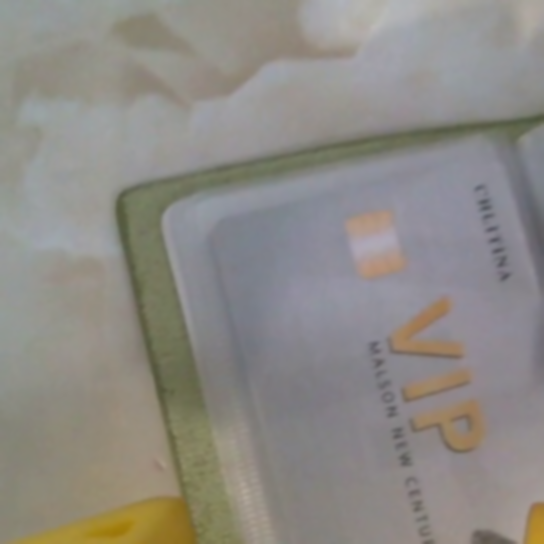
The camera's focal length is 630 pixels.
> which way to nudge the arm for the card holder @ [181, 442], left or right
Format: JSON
{"result": "left"}
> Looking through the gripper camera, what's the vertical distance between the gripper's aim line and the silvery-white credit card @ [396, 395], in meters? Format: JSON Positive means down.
{"down_m": -0.007}
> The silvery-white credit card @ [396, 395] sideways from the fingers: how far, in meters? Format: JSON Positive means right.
{"right_m": 0.007}
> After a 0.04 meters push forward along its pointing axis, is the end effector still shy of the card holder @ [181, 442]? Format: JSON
{"result": false}
